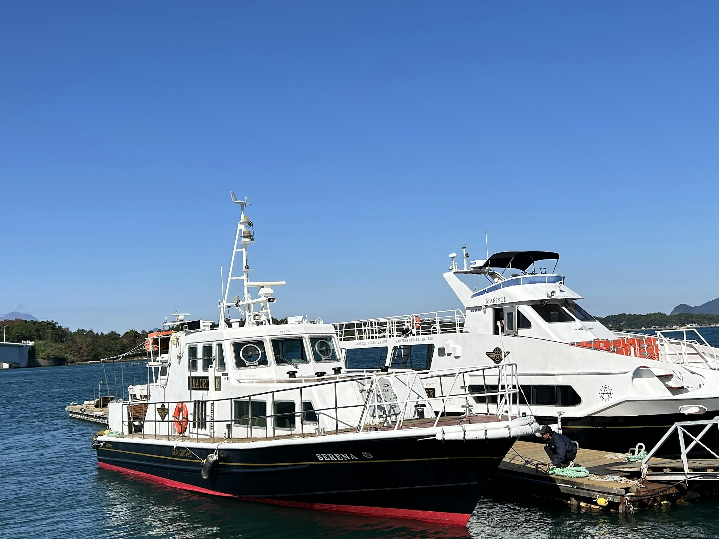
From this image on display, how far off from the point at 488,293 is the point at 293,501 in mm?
11758

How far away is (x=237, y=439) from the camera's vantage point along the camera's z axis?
19767 mm

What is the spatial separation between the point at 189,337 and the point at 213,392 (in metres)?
2.32

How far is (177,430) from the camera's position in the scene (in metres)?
23.1

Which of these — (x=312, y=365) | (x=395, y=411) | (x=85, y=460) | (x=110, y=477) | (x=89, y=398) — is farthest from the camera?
(x=89, y=398)

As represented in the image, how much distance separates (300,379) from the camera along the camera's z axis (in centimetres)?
2019

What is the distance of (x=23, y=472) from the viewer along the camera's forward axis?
1173 inches

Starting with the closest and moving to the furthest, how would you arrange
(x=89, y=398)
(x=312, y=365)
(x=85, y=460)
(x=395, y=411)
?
(x=395, y=411) → (x=312, y=365) → (x=85, y=460) → (x=89, y=398)

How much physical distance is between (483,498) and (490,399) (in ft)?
19.9

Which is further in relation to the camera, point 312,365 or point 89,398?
point 89,398

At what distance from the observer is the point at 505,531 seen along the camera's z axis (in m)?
16.5

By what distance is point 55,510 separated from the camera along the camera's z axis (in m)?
22.6

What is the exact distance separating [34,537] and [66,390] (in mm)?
64588

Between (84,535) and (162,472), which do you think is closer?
(84,535)

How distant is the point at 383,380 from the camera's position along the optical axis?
1833 centimetres

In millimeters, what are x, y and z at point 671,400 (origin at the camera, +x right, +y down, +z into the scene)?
(9532, 4062, 19327)

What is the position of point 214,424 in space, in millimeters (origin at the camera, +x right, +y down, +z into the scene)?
(-4310, 4759, 20951)

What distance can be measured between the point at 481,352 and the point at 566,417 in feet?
16.2

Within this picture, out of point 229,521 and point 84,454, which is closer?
point 229,521

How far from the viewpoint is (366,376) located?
18467 millimetres

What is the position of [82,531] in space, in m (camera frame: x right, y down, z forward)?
(-7.65, 7.38, 19.81)

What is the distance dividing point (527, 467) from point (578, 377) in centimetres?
373

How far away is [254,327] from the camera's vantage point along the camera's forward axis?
2146 centimetres
